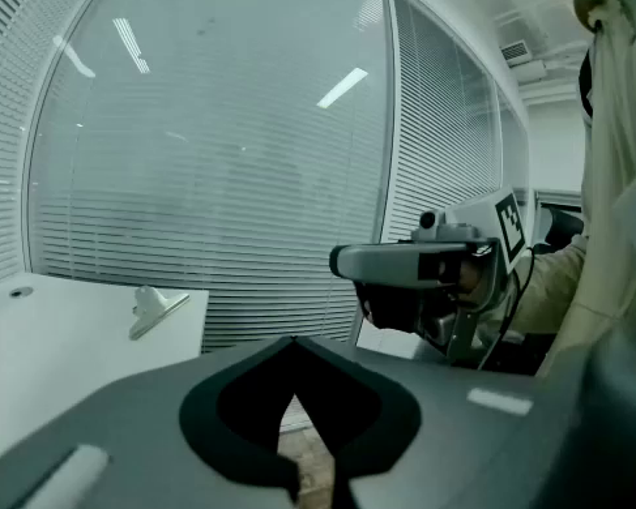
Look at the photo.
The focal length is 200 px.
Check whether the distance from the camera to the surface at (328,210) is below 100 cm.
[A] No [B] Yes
B
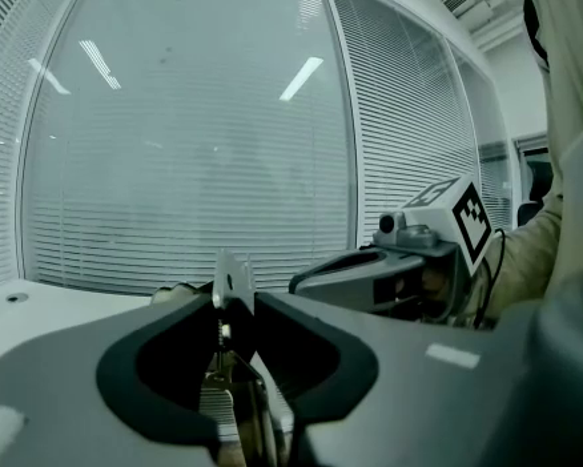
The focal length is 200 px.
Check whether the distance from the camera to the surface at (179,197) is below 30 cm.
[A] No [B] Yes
A
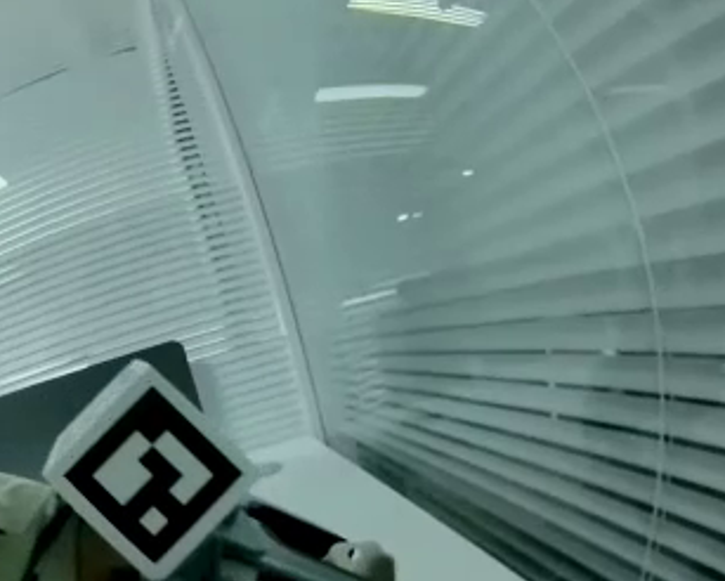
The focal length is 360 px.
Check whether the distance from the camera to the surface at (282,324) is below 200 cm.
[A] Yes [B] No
A
